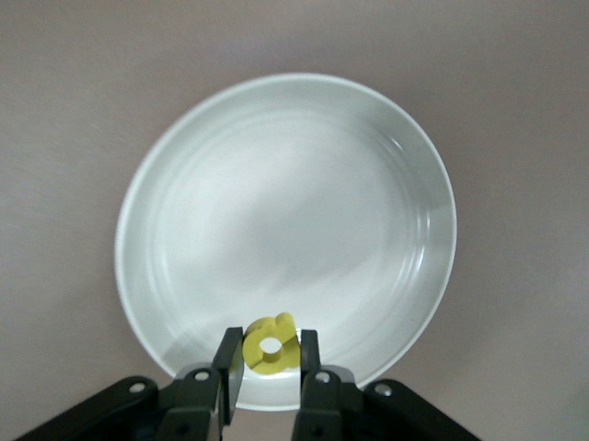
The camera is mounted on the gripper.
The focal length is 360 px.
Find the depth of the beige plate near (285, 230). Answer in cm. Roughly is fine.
The beige plate near (285, 230) lies at roughly 22 cm from the camera.
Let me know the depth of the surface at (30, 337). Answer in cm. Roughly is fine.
The distance between the lens and the surface at (30, 337) is 20 cm.
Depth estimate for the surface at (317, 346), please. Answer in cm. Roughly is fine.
The camera is separated from the surface at (317, 346) by 14 cm.
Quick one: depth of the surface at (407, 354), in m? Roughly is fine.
Measured from the camera, the surface at (407, 354) is 0.27 m away.
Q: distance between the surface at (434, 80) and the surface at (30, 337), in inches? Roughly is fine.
The distance from the surface at (434, 80) to the surface at (30, 337) is 11 in.
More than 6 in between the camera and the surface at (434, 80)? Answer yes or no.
yes
